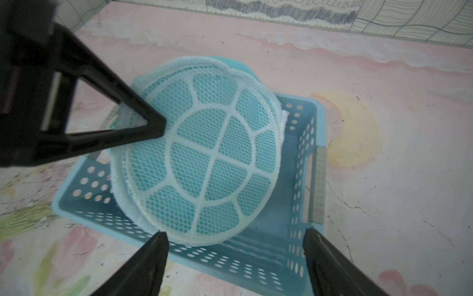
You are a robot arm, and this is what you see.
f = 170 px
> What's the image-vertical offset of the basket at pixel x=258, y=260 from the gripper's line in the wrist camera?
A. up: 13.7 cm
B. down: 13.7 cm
B.
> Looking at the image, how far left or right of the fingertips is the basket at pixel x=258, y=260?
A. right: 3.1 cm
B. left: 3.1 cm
A.
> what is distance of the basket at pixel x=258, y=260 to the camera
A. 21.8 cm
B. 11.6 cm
A.
